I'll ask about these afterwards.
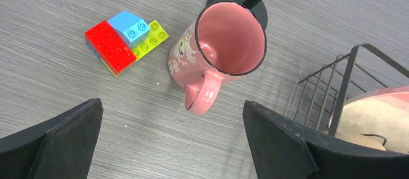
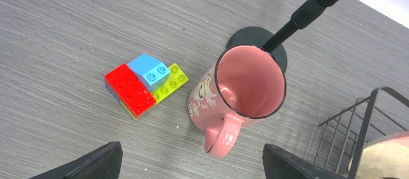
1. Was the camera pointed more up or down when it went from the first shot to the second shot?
Up.
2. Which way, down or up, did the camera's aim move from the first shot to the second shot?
Up.
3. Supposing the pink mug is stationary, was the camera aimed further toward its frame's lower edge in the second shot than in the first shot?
No.
